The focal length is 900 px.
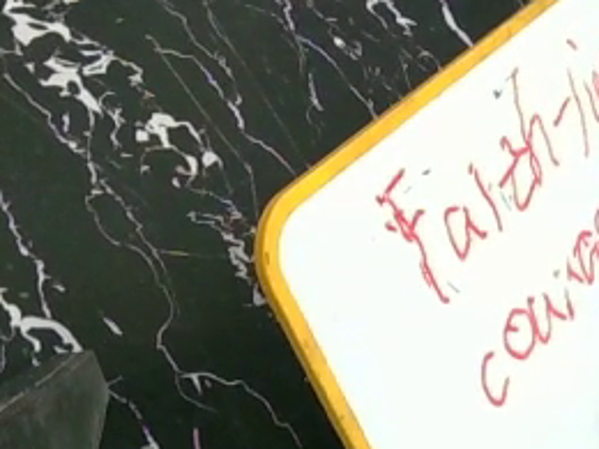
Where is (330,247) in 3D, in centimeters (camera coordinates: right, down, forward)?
(1.0, 0.7, 26.9)

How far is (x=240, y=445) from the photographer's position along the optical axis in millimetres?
367

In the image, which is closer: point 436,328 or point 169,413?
point 436,328

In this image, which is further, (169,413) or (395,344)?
(169,413)

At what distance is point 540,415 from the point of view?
335mm

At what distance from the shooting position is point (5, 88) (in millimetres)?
439

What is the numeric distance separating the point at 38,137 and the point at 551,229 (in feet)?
0.781

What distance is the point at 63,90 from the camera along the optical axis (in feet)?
1.472

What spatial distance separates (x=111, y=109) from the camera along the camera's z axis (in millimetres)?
452

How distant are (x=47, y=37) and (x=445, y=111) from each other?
0.243m

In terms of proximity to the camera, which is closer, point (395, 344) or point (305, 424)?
point (395, 344)

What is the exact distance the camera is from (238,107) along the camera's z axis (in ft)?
1.573

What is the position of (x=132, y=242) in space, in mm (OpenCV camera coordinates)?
(-74, 9, 410)

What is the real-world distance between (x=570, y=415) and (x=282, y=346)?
0.129m

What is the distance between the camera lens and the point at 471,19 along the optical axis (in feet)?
1.947

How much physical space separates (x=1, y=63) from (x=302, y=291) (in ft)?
0.836

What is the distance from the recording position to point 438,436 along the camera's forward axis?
0.295m

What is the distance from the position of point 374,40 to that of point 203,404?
269mm

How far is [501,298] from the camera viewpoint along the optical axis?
1.056 feet

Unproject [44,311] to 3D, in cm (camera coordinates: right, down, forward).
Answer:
(-10.4, 3.6, 37.7)

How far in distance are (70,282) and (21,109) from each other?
9.7 centimetres
